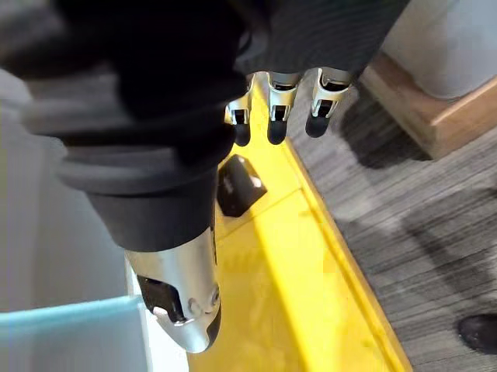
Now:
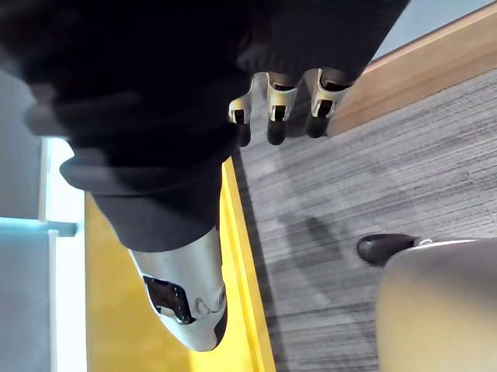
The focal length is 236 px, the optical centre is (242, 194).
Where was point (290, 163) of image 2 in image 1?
[390, 199]
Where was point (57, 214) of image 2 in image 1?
hidden
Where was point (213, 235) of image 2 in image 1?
on the gripper
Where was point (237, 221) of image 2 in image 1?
[365, 292]
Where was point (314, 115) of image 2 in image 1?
on the gripper
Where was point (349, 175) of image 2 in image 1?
[482, 202]
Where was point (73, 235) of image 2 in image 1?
hidden
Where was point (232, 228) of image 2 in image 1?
[363, 304]
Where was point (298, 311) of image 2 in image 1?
out of view
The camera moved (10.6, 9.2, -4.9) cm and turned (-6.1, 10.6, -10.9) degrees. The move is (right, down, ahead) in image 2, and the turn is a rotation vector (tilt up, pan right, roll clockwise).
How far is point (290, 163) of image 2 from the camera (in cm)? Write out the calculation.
Same point in image 1: (390, 199)
Lens distortion: small
Without the rotation = (390, 199) rotated by (6.1, -10.6, 10.9) degrees = (334, 196)
Parallax in x = 334 − 290 = 44 px
Pixels from centre = 334 − 242 = 92 px
Depth = (focal length × move right − pixels from centre × move ahead) / parallax = (236 × 10.6 − 92 × (-4.9)) / 44 = (2501.6 − (-450.8)) / 44 = 2952.4 / 44 = 67.1 cm
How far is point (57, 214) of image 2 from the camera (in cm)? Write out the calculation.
Same point in image 1: hidden, so can't triangulate
Depth ≈ 88.3 cm
